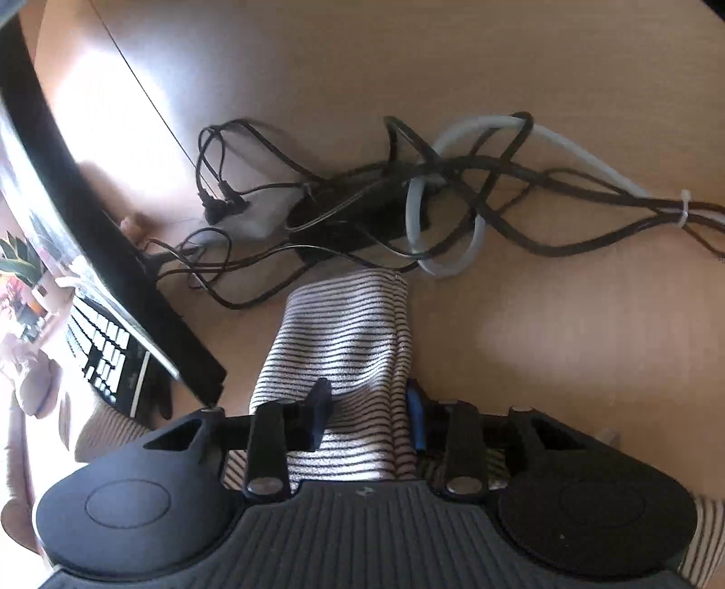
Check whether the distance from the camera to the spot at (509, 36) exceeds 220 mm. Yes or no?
No.
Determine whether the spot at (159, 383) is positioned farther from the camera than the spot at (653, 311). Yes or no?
Yes.
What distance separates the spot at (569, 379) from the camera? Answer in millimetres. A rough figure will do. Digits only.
139
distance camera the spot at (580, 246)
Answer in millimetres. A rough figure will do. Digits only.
172
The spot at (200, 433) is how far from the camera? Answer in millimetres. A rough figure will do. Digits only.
72
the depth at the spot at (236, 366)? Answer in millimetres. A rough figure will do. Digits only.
236
